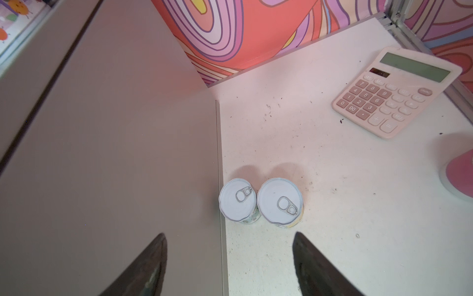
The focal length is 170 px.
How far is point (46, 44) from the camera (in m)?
0.134
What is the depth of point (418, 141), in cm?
28.6
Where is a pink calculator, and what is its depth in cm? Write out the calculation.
Location: (394, 92)
Endpoints: (370, 63), (421, 112)
Apparent size = √((421 - 370)² + (112 - 63)²) = 71 px
Actual size ≈ 12.7 cm
Distance from the camera = focal length × actual size / apparent size = 170 × 12.7 / 71 = 30.4 cm
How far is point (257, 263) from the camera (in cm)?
31.0
